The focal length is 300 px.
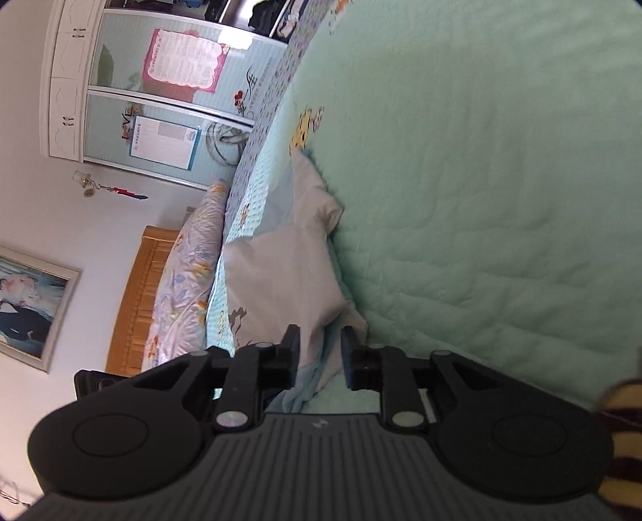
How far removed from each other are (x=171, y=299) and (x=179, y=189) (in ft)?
5.701

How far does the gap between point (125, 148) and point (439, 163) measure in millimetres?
2897

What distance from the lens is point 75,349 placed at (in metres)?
1.261

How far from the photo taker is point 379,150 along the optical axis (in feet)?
0.628

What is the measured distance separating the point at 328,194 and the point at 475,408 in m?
0.211

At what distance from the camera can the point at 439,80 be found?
141mm

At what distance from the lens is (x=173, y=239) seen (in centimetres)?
190.1

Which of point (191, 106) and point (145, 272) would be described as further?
point (191, 106)

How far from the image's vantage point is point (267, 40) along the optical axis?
5.680ft

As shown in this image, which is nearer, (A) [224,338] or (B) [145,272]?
(A) [224,338]

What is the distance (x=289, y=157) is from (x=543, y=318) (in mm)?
420

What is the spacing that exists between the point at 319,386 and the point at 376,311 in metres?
0.058

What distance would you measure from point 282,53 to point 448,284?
7.692 ft

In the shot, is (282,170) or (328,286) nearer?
(328,286)

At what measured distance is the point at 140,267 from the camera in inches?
65.39

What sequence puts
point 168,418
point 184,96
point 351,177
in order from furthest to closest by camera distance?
point 184,96 > point 351,177 > point 168,418

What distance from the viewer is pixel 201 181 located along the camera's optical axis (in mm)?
2587

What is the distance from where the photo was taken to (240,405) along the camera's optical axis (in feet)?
0.201

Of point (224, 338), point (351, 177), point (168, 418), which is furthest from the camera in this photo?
point (224, 338)

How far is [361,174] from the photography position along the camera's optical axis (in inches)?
8.24

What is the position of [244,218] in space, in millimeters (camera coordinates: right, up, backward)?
(-200, 110, -748)

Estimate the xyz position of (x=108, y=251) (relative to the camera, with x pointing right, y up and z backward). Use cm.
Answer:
(-154.4, 6.5, -176.4)

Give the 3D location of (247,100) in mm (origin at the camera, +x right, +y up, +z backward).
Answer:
(-592, 1276, -2085)
